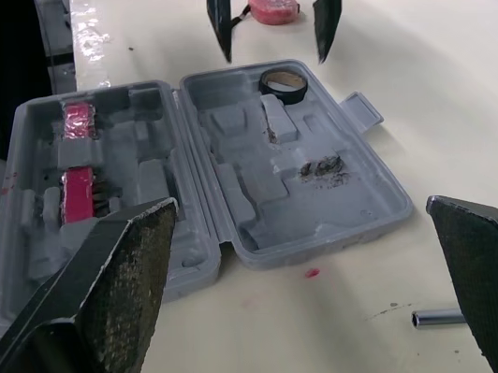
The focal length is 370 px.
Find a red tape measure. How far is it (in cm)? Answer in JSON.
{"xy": [273, 7], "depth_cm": 44.3}
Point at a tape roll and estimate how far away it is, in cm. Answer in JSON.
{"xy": [285, 94], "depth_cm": 32.0}
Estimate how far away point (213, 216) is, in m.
0.23
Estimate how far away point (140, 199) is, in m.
0.24
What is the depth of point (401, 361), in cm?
19.6
